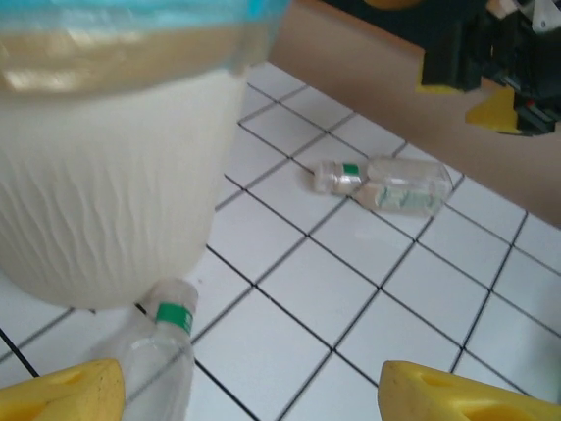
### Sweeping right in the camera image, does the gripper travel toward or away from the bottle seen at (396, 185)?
Toward

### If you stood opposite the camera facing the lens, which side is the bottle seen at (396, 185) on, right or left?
Left

